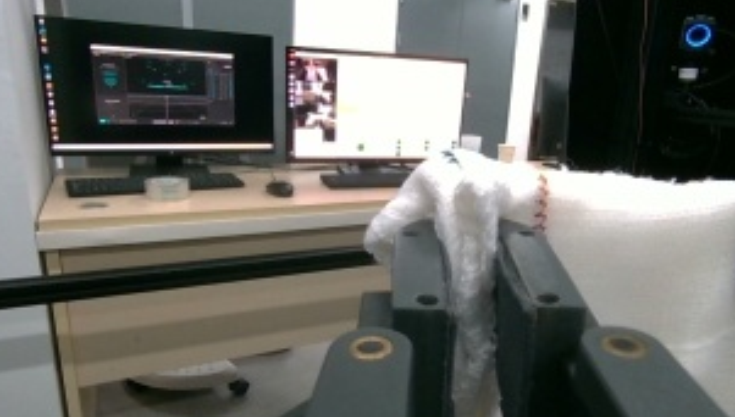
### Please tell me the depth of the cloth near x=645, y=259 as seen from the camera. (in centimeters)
12.1cm

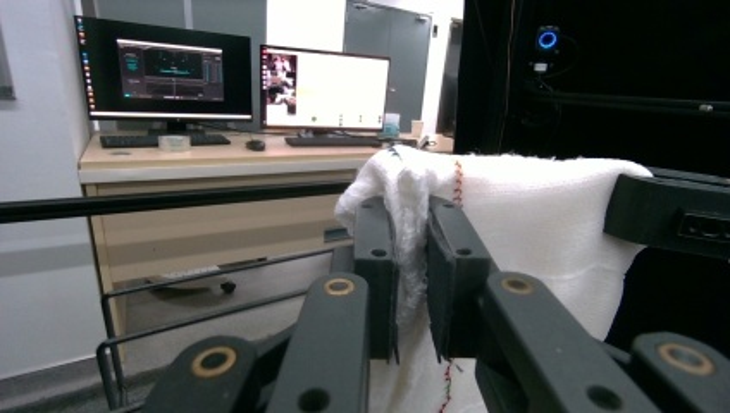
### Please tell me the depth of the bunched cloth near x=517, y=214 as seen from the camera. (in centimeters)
11.8cm

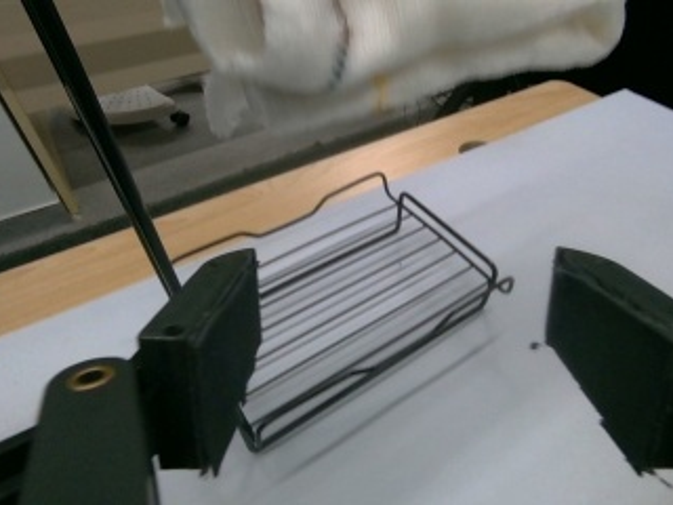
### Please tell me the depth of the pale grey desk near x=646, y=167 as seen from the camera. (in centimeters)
47.9cm

